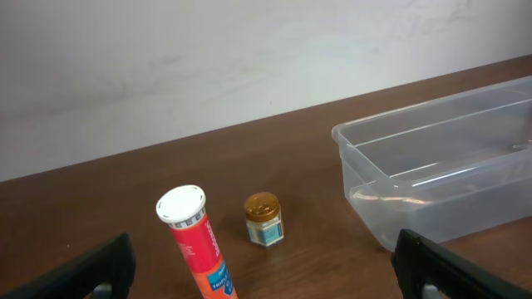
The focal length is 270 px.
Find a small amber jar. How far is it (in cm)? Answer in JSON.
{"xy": [261, 206], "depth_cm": 29.1}
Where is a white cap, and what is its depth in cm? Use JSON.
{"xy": [181, 203], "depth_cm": 17.7}
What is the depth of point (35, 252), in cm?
36.3
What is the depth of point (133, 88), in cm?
54.7
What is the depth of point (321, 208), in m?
0.347
